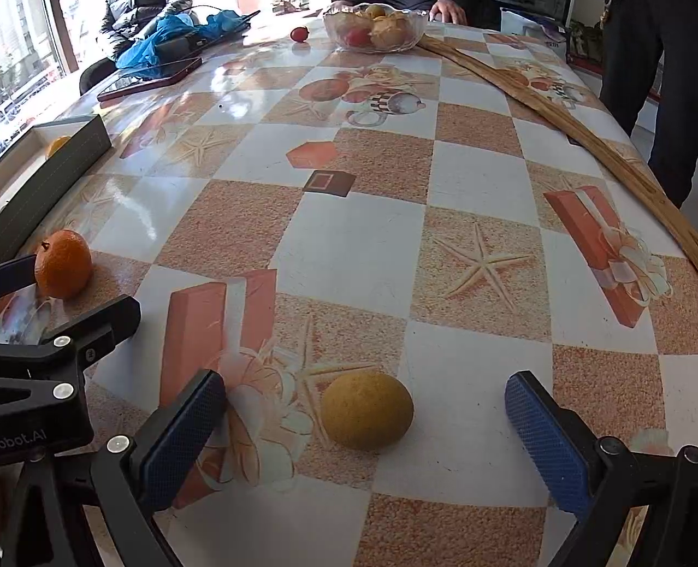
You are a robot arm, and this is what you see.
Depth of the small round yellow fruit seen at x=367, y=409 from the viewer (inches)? 3.5 inches
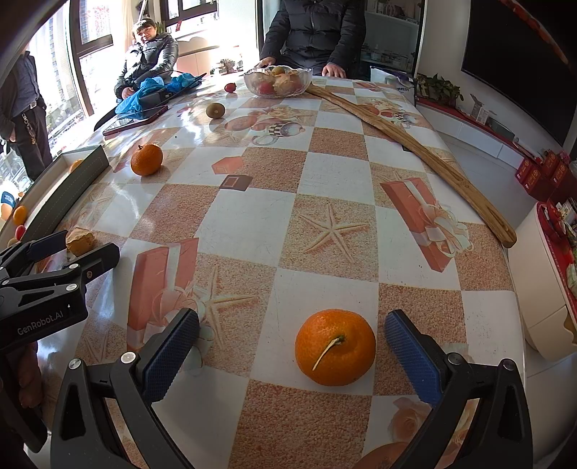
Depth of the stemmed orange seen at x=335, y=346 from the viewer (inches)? 3.3 inches
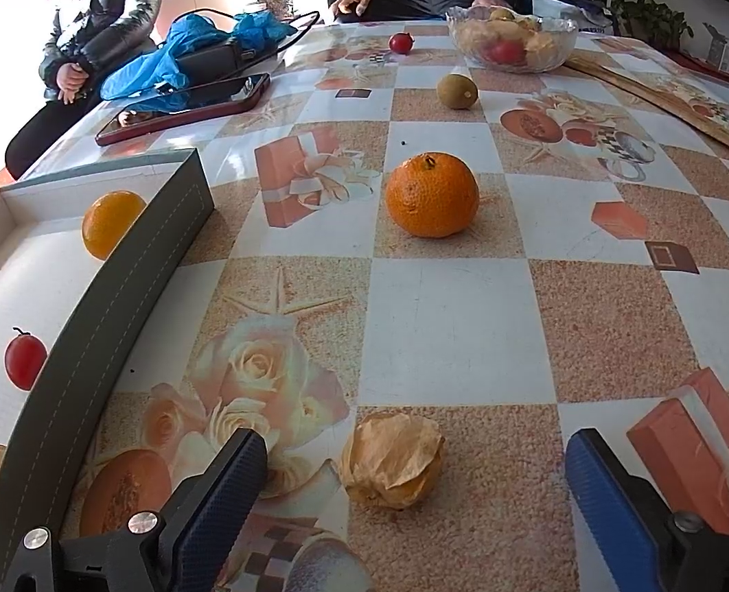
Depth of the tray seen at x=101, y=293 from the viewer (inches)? 5.2 inches
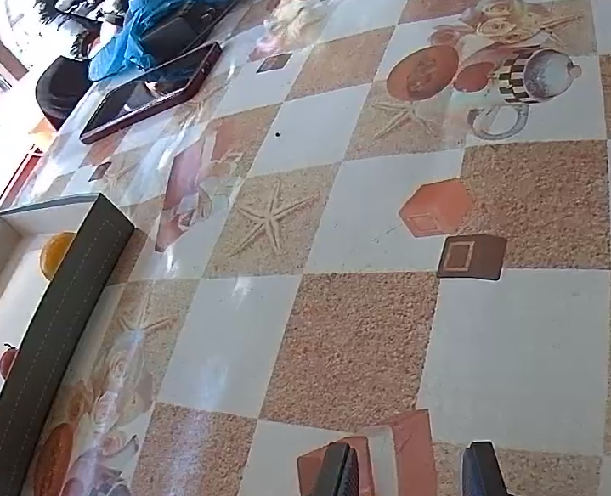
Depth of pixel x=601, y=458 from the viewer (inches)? 4.9 inches
